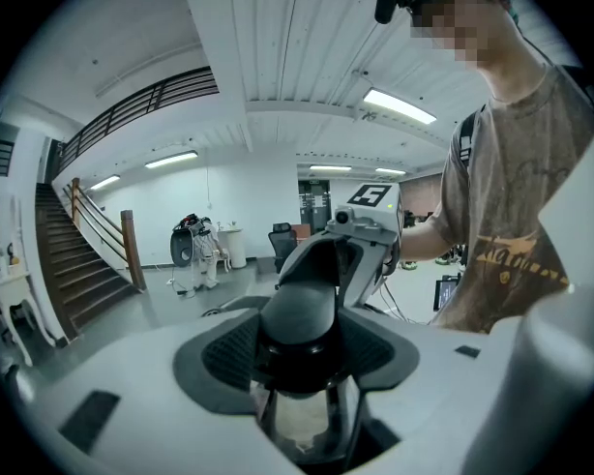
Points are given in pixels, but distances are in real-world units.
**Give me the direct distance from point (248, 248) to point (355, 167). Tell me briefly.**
roughly 4.38 m

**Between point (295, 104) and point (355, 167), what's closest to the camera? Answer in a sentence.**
Point (295, 104) is the nearer one.

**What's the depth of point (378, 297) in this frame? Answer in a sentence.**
Its depth is about 1.79 m.

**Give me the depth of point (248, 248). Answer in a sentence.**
Its depth is about 3.11 m.

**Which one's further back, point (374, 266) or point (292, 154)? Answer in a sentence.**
I'd go with point (292, 154).

